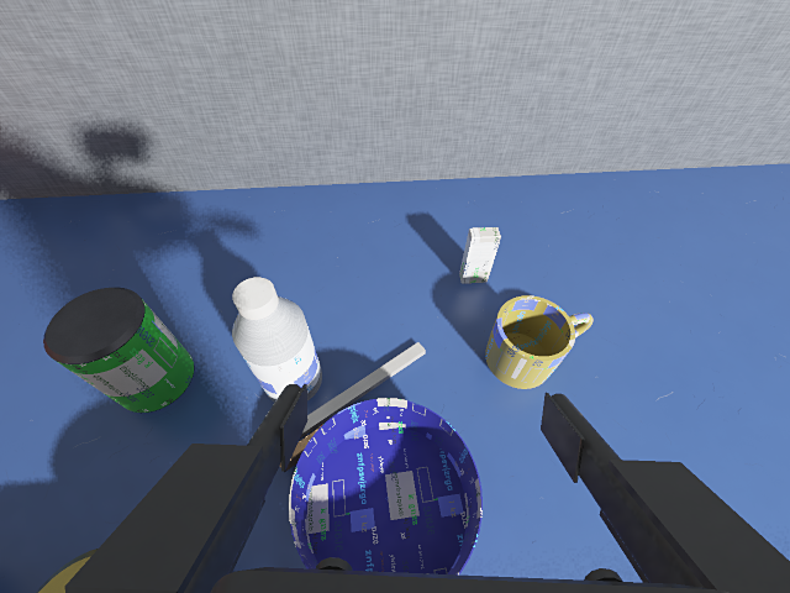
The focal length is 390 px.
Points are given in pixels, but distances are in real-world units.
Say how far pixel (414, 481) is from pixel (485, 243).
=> 10 inches.
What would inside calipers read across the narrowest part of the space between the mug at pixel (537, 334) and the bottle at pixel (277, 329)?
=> 7 inches.
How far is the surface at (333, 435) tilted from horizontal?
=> 89°.
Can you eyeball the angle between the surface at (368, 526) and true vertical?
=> 90°.
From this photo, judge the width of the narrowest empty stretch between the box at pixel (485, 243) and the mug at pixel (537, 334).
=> 3 inches.
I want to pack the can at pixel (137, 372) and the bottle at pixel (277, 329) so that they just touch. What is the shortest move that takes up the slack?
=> 3 inches.
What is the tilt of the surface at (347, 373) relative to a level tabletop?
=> 0°.
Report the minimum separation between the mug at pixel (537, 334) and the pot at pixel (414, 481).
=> 4 inches.
